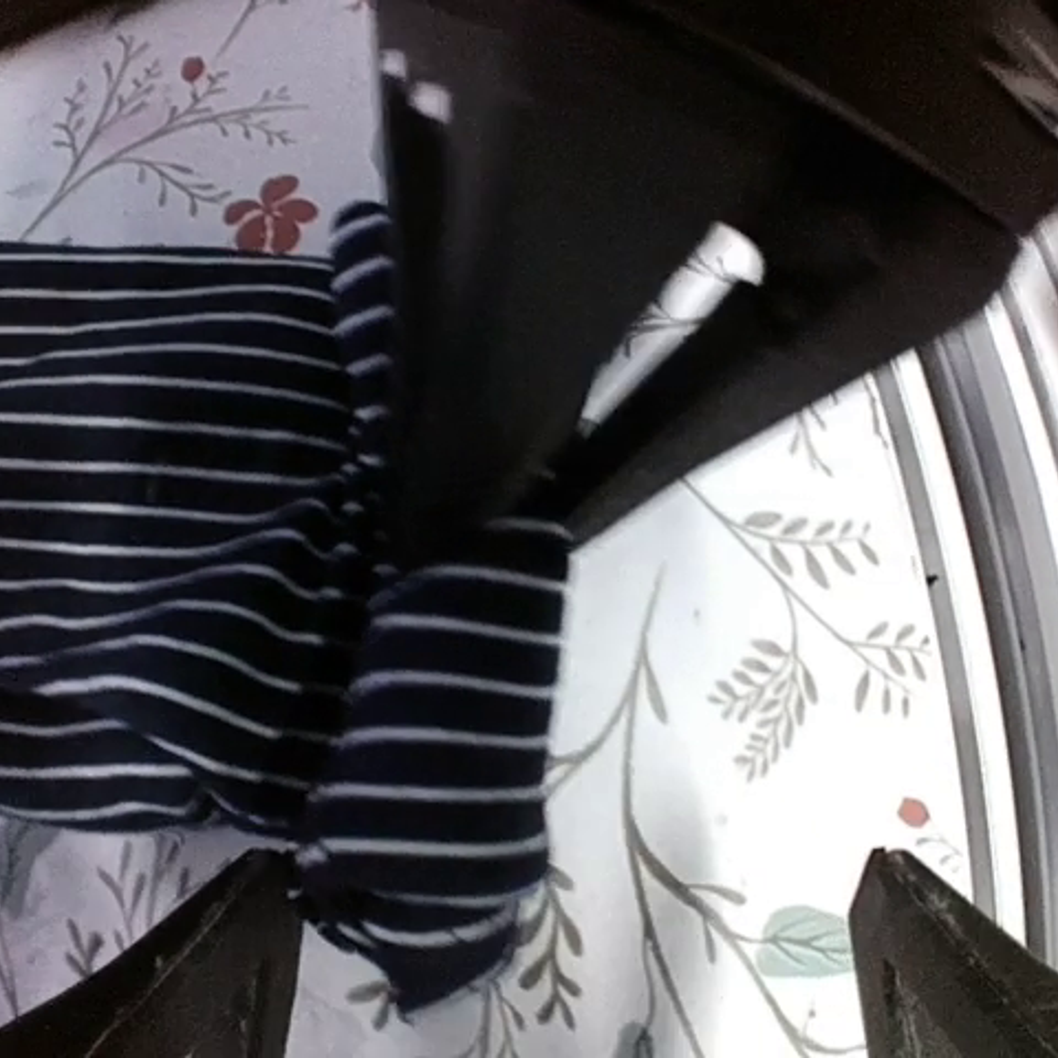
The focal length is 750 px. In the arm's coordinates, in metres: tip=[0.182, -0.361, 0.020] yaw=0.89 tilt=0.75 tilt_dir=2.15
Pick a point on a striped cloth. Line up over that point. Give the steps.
Striped cloth: at (148, 618)
Where the gripper would land: (547, 872)
Error right in the image ≈ -0.059 m
Error up in the image ≈ 0.037 m
Image right, in the arm's axes = (cos(yaw), sin(yaw)) = (cos(0.89), sin(0.89)) = (0.629, 0.777)
Image up, in the arm's axes = (-sin(yaw), cos(yaw)) = (-0.777, 0.629)
Move = error right × image right + error up × image up = -0.059 × (0.629, 0.777) + 0.037 × (-0.777, 0.629) = (-0.066, -0.023) m
Goal = tip + move = (0.182, -0.361) + (-0.066, -0.023) = (0.116, -0.384) m
Length of the move = √((-0.066)² + (-0.023)²) = 0.070 m
Already lined up (within 0.02 m)? 0.070 ≥ 0.02, so no
